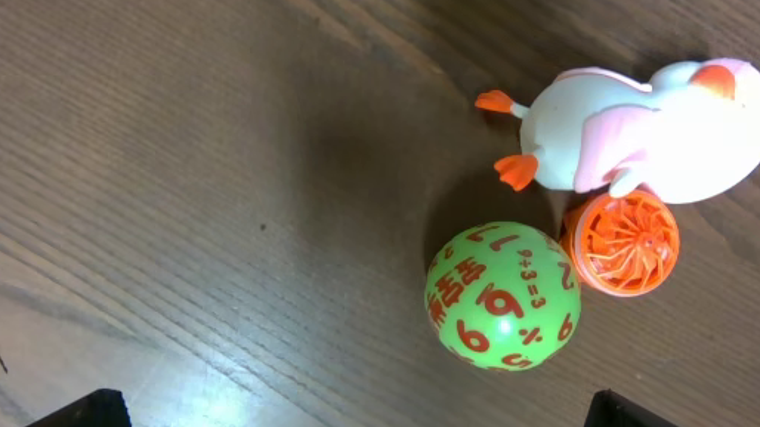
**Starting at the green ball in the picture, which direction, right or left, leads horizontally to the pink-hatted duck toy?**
right

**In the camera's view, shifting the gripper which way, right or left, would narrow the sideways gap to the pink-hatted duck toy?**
right

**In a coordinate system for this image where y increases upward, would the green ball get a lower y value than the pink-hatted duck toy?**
yes

